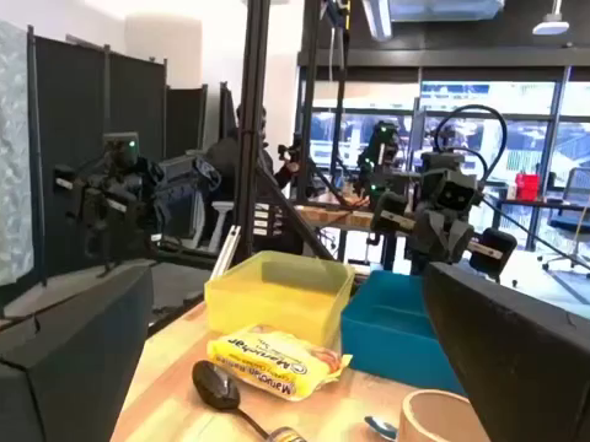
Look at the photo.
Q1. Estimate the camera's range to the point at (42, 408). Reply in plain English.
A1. The point at (42, 408) has a depth from the camera of 6 cm.

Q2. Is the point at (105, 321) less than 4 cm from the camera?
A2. no

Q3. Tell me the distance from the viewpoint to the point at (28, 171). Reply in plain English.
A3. The estimated depth of the point at (28, 171) from the camera is 251 cm.

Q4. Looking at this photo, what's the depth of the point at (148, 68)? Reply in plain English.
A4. In this image, the depth of the point at (148, 68) is roughly 329 cm.

